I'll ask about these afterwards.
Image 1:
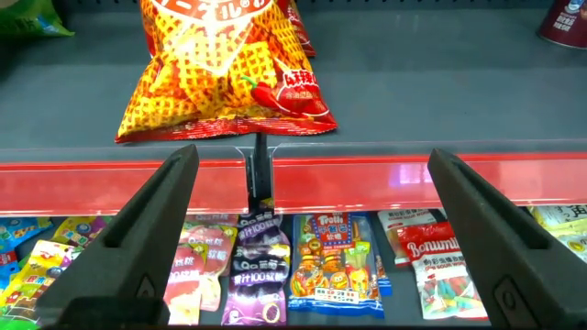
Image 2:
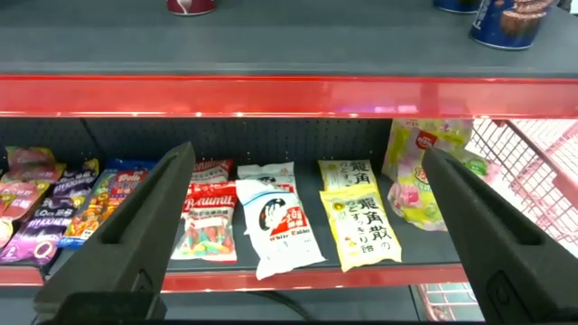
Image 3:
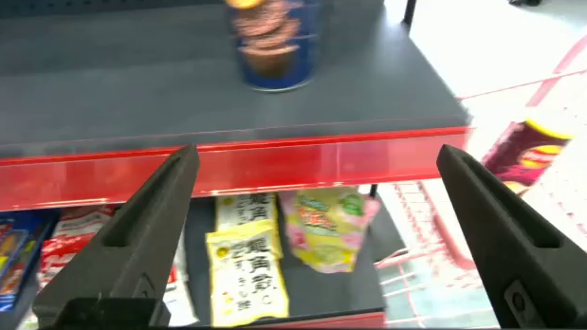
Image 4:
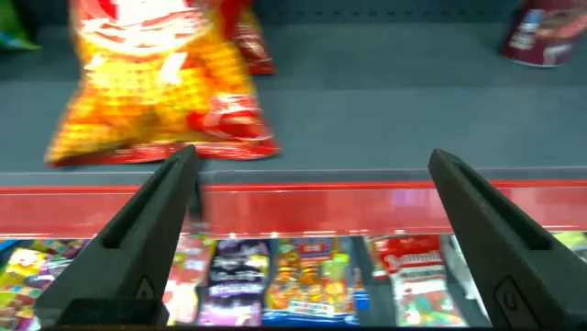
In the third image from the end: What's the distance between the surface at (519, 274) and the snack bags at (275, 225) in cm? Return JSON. {"value_cm": 51.1}
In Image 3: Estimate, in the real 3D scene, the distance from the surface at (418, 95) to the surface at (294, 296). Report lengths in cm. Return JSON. {"value_cm": 40.8}
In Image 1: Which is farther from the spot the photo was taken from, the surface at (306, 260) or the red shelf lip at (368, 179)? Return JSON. {"value": "surface at (306, 260)"}
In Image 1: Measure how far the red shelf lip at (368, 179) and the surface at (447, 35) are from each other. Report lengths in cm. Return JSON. {"value_cm": 24.9}
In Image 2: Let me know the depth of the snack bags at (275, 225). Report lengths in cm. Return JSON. {"value_cm": 57.3}
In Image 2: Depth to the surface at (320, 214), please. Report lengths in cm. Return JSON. {"value_cm": 63.3}
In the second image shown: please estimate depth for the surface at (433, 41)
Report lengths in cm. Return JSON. {"value_cm": 33.5}
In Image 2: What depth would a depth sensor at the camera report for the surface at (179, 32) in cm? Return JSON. {"value_cm": 34.9}
